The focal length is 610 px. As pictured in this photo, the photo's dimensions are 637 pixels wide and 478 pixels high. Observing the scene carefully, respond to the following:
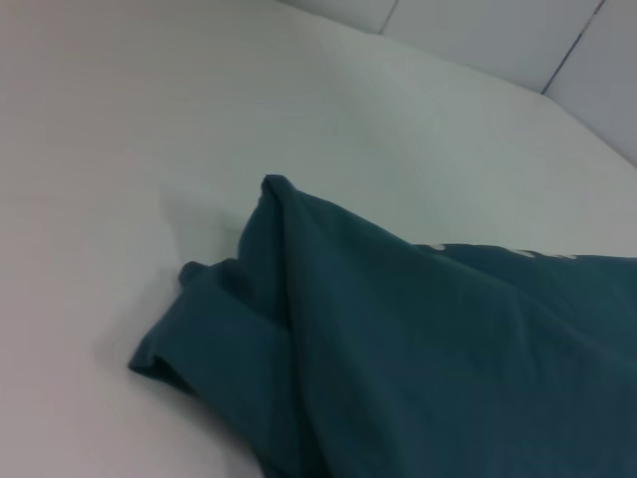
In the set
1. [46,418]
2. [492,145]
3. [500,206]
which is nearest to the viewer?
[46,418]

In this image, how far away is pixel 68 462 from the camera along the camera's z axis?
0.21 m

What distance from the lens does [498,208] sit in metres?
0.59

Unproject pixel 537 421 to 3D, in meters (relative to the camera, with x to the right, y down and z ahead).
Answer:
(0.119, 0.099, 0.336)

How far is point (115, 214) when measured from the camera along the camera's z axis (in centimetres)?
33.3

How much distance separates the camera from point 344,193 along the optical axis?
1.548 ft

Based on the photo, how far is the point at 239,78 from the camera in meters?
0.57

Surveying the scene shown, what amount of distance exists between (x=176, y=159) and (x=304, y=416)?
0.687 feet

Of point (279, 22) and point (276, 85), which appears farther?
point (279, 22)

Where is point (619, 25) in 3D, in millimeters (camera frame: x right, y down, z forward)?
(513, -365, 1062)

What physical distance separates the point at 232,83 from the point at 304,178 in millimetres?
147

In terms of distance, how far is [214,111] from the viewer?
49.1 centimetres

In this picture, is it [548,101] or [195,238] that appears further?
[548,101]

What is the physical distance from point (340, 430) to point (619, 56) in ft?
3.33

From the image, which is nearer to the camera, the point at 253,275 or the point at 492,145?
the point at 253,275

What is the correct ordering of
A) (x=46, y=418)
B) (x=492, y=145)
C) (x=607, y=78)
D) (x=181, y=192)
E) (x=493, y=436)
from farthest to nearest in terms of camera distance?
(x=607, y=78) > (x=492, y=145) > (x=181, y=192) > (x=493, y=436) > (x=46, y=418)

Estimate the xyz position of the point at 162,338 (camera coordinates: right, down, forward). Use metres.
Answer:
(-0.068, 0.044, 0.266)

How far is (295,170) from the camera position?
0.47m

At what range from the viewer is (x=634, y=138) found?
3.356ft

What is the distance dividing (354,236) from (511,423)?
135 millimetres

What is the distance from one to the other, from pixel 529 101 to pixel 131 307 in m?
0.93

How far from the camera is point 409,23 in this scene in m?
0.97

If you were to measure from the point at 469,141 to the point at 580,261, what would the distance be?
8.89 inches
